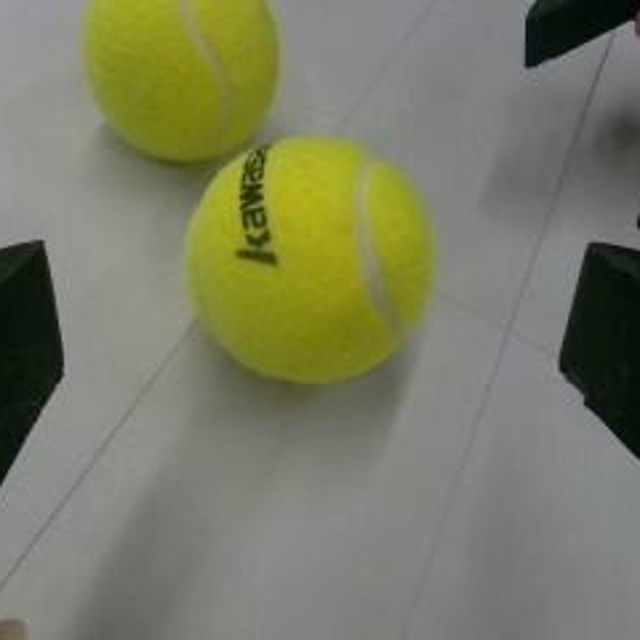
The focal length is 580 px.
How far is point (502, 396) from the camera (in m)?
0.19
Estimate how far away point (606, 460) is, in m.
0.18
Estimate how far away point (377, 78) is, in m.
0.27
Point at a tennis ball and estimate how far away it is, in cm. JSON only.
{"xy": [308, 241], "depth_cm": 12.7}
